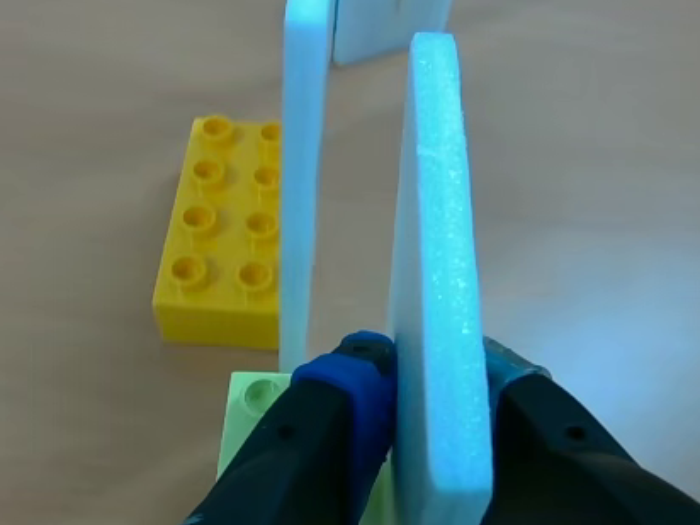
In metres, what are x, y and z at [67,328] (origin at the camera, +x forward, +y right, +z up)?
(0.167, -0.071, -0.017)

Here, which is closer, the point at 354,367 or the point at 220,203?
the point at 354,367

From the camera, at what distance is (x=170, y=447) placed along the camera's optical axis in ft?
0.503

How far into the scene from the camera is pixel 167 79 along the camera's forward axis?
21.5 centimetres

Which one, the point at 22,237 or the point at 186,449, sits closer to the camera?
the point at 186,449

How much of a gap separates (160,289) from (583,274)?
0.117 metres

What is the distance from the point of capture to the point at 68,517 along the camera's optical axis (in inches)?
5.61

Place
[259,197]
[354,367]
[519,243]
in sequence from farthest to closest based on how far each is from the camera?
[519,243]
[259,197]
[354,367]

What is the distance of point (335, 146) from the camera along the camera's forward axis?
0.206 m

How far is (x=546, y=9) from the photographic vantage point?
25.4 cm

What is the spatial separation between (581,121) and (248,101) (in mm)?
109

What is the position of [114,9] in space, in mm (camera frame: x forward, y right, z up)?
(228, -77, 82)

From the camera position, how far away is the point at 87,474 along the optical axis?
0.486 feet

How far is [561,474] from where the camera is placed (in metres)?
0.081

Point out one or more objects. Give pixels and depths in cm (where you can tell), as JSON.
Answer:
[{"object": "green brick", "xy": [255, 418]}, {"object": "yellow brick", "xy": [221, 228], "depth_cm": 16.8}, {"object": "white card", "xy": [437, 303]}]

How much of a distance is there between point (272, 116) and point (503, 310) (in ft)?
0.306

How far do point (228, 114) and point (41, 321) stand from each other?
84 millimetres

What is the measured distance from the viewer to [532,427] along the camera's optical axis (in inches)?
3.47
